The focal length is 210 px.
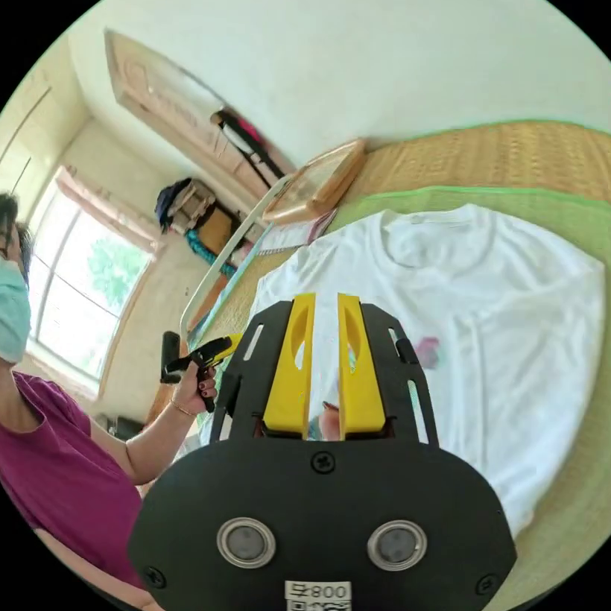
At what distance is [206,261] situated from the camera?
100.44 inches

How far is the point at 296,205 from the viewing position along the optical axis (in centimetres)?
52.6

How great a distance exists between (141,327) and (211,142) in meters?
2.494

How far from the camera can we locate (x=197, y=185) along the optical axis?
160.5 cm

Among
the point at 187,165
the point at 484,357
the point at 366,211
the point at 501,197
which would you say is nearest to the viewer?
the point at 484,357

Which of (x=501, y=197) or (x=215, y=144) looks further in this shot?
(x=215, y=144)

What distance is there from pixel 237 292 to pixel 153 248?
2.305 m

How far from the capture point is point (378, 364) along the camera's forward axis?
75mm

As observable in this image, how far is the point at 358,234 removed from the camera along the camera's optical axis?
1.237 ft

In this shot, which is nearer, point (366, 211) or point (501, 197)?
point (501, 197)

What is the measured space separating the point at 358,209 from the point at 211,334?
1.958ft

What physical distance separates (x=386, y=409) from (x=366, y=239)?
1.123 feet

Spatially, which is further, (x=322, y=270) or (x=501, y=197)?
(x=322, y=270)

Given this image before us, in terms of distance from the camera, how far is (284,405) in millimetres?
65

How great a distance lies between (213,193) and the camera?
174.3 centimetres

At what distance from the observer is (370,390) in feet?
0.221

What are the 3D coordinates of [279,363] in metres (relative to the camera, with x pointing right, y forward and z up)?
(-0.010, 0.079, -0.022)

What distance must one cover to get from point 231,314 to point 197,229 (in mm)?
1642

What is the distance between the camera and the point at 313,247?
0.462 meters

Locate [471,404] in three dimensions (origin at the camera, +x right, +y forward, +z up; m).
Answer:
(0.152, 0.145, -0.095)

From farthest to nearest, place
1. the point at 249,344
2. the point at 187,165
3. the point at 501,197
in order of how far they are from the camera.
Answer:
the point at 187,165 → the point at 501,197 → the point at 249,344

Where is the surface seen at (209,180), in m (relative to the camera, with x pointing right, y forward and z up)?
(-0.856, 1.548, 1.069)

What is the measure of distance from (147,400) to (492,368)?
3.986 metres
